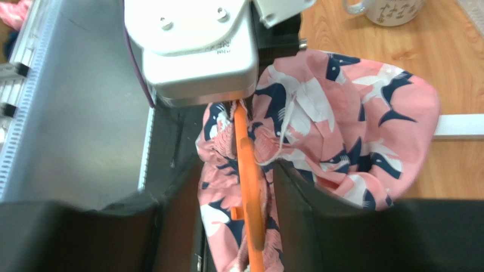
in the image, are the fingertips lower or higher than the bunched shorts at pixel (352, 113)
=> lower
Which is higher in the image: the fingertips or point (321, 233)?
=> the fingertips
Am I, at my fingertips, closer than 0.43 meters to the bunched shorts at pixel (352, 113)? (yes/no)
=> yes
